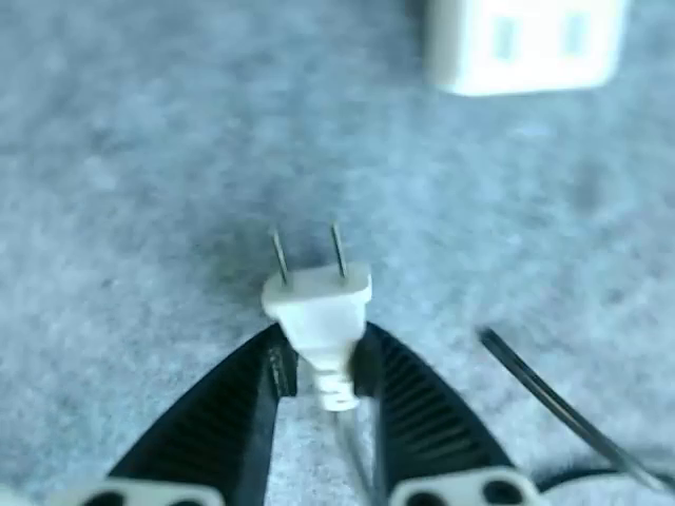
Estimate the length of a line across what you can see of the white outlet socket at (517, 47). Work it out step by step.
Real size ~ 4.1 cm
Edges: (425, 47), (621, 47)
Size in pixels = 621 - 425 = 196 px
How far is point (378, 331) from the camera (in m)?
0.114
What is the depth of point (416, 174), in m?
0.107
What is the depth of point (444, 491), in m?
0.074
